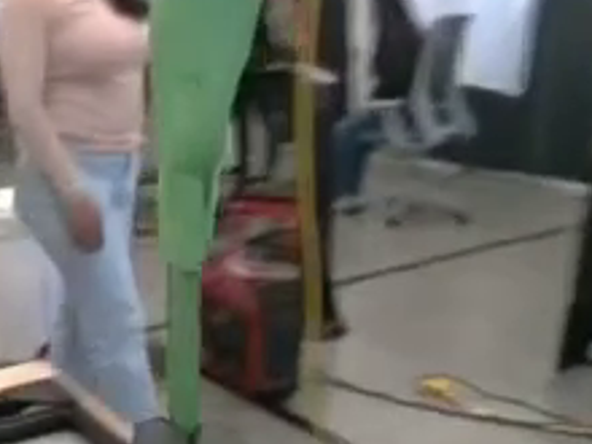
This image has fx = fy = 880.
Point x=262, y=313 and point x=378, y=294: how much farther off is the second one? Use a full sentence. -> Relative to the camera, point x=378, y=294 is deeper than point x=262, y=313 by 1.18 m.
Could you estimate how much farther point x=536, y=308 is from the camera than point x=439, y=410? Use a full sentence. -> The distance from the camera to point x=536, y=308 minus the distance to point x=439, y=410 comes out to 1.00 m.
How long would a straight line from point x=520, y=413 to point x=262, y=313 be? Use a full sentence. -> The vector from point x=520, y=413 to point x=262, y=313 has a length of 0.86 m.
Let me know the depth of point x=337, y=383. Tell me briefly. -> The photo places point x=337, y=383 at a depth of 3.07 m.
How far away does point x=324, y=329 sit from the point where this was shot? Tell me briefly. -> The photo places point x=324, y=329 at a depth of 3.63 m.
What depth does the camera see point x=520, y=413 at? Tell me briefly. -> Point x=520, y=413 lies at roughly 2.89 m from the camera.
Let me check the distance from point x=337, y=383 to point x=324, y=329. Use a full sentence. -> Measured point to point, point x=337, y=383 and point x=324, y=329 are 0.58 m apart.
